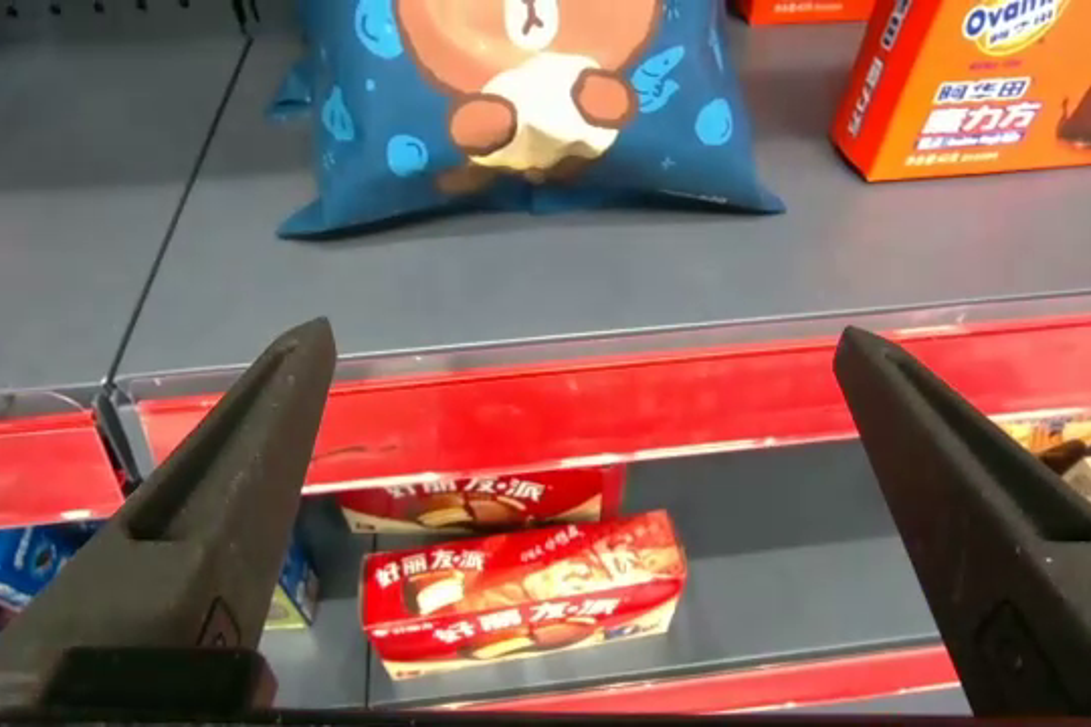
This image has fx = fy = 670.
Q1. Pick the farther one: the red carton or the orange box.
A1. The red carton

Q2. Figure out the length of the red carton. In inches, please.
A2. 9.1 inches

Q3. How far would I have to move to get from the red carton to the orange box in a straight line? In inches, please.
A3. 15.9 inches

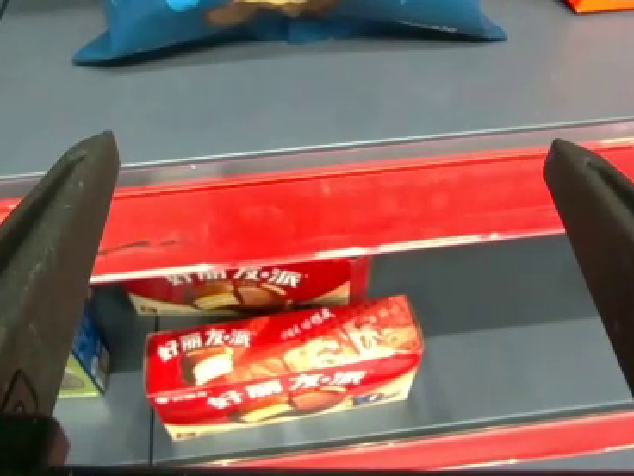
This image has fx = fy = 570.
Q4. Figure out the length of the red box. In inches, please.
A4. 9.2 inches

